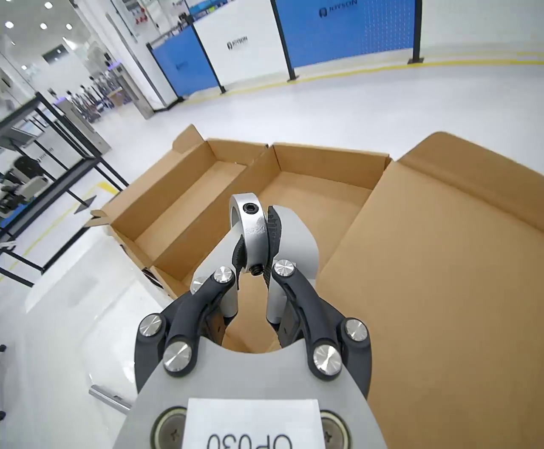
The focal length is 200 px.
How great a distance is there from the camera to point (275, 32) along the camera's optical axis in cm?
269.3

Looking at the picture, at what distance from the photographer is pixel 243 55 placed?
315.2 cm

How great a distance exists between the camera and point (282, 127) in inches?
80.32

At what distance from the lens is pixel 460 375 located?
15.8 cm

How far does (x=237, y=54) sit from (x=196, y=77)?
0.873m

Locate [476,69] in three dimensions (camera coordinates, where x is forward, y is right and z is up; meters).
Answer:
(1.535, 1.779, 1.342)

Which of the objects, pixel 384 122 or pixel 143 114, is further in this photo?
pixel 143 114

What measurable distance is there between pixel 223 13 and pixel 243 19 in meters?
0.330

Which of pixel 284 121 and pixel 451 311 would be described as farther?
pixel 284 121

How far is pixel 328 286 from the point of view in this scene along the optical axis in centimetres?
21.1

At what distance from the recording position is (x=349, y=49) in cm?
239.1

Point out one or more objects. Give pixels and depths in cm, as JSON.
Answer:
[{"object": "metal collar", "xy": [250, 220], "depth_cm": 11.5}]

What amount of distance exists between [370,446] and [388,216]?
0.235 meters

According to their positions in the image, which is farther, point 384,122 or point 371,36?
point 371,36

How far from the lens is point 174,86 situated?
382.1 cm

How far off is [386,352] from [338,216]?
19.4cm

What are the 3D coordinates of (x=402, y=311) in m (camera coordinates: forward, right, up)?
(0.190, 0.125, -0.083)

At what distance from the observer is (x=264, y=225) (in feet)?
0.379
